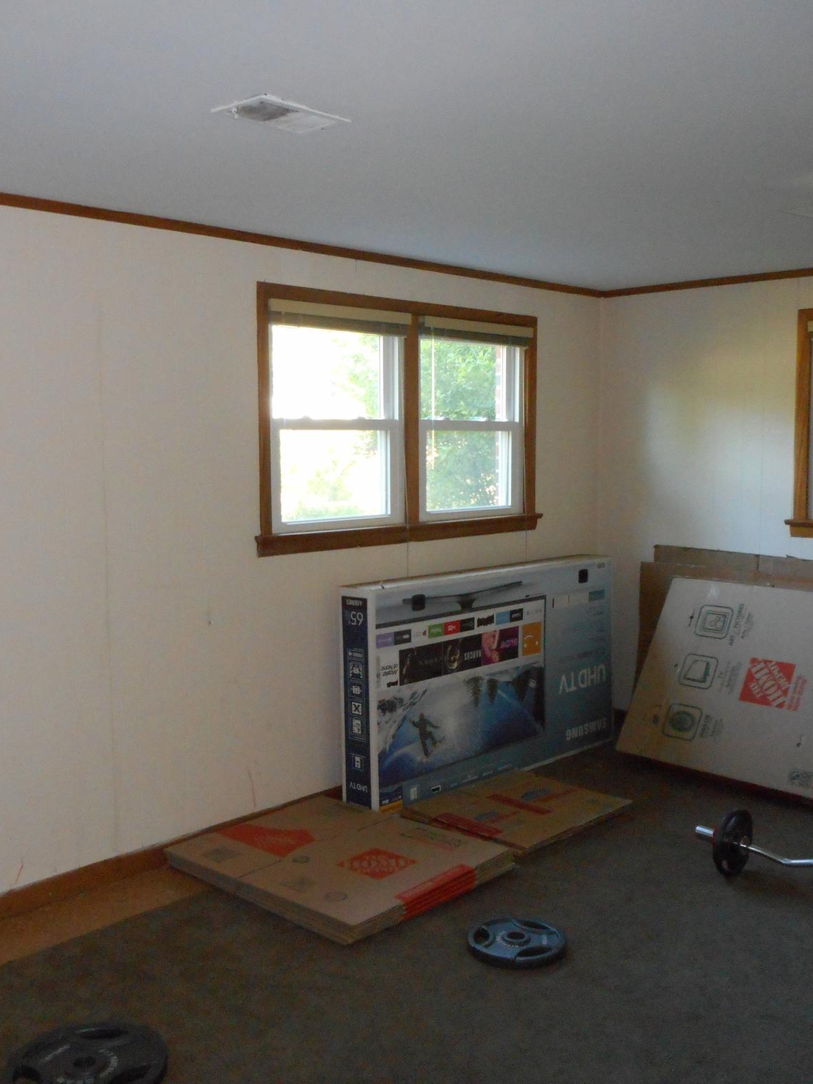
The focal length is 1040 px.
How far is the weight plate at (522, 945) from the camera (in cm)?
313.5
